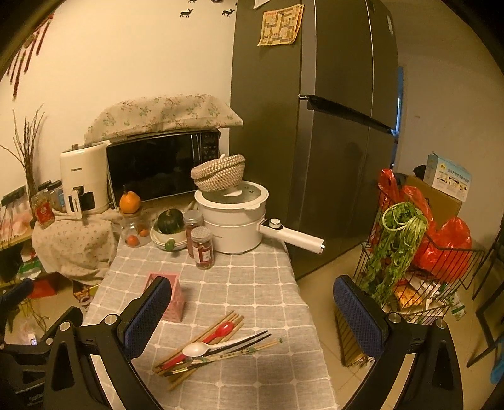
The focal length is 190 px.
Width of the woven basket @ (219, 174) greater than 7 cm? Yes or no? yes
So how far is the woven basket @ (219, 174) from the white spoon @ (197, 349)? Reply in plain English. The distance is about 44.6 cm.
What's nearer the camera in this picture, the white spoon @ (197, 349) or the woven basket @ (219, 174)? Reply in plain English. Looks like the white spoon.
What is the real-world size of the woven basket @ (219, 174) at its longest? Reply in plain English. I'd put the woven basket @ (219, 174) at 16.0 cm.
